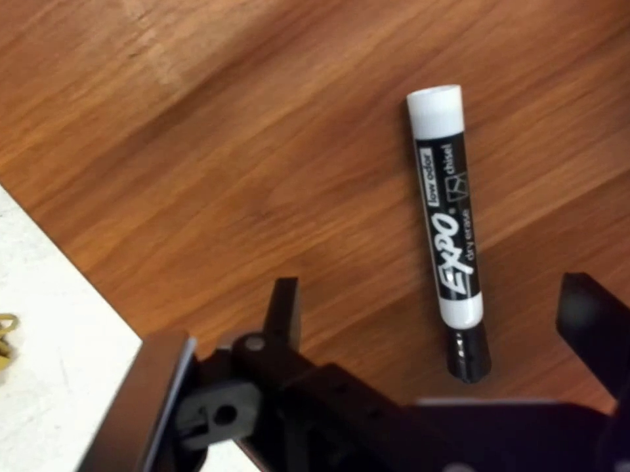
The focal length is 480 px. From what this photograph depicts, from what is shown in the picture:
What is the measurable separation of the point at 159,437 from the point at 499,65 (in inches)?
6.13

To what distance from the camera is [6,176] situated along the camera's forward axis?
7.29 inches

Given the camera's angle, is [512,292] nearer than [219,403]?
No

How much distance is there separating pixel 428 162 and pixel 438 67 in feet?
0.121

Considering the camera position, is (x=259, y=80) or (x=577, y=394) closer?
(x=259, y=80)

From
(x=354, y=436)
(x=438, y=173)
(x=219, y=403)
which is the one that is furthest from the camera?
(x=438, y=173)

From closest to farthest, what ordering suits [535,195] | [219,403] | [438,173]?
1. [219,403]
2. [438,173]
3. [535,195]

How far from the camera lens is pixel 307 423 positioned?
0.092m

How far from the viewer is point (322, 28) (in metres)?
0.164

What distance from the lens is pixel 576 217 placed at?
0.185 m

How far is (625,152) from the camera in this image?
175 mm

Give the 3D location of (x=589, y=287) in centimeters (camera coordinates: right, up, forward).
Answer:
(8.5, -1.6, 14.4)

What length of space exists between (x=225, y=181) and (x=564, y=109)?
0.128 m

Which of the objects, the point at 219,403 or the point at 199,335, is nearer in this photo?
the point at 219,403

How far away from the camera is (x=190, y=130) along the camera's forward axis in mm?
178

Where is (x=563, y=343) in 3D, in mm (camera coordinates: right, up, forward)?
(109, -48, 205)

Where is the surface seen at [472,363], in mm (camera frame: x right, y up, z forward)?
(62, -50, 183)

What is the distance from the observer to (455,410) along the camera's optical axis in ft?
0.301

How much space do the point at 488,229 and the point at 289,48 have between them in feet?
0.334

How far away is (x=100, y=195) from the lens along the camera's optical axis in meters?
0.187

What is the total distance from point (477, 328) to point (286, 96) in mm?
111

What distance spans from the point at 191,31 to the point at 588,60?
138mm

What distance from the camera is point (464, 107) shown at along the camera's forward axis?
0.172 meters
